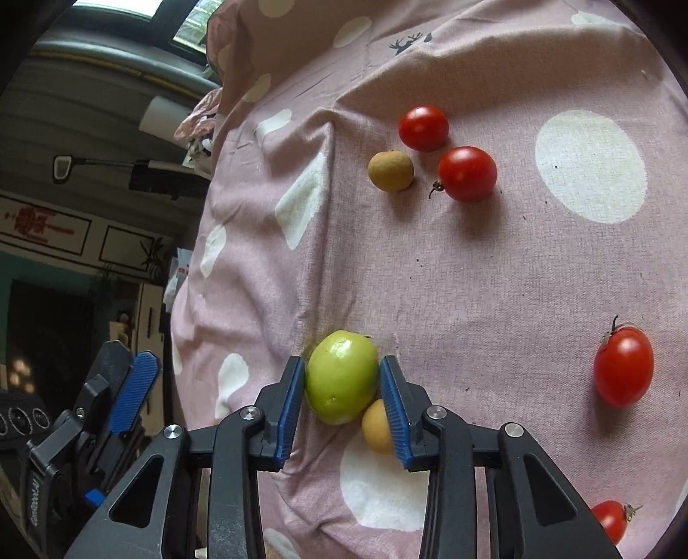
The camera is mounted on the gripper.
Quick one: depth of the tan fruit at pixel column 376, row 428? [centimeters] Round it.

Roughly 10 cm

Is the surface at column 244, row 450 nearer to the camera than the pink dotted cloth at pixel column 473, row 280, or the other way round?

The surface at column 244, row 450

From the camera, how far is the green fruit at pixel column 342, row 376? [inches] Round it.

Roughly 4 in

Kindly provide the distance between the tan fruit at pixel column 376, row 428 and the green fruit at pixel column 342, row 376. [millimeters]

Roughly 28 mm

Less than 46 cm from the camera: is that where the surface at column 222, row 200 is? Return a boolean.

True

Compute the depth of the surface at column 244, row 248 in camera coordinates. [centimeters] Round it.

Roughly 25 cm

